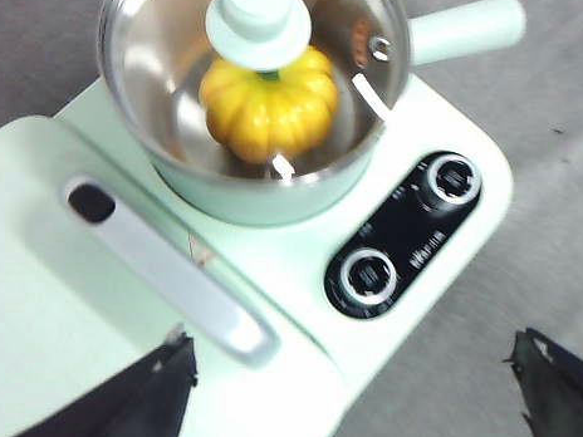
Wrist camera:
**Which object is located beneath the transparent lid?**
A yellow pumpkin is beneath the transparent lid.

**Should you shift left or right to be lined up with the lid @ (255,30)?**
left

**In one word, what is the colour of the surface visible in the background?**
Grey

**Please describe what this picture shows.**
The picture shows a pale green cooking appliance with two control knobs, a long-handled cover, and a lidded pot containing a yellow pumpkin.

**For the hand to aim right at the pumpkin @ (269,106), up or down according to its camera?**
up

**Side offset from my fingertips to the pumpkin @ (269,106) (centimeters)? Number only. Use signs: + is left.**
+5.0

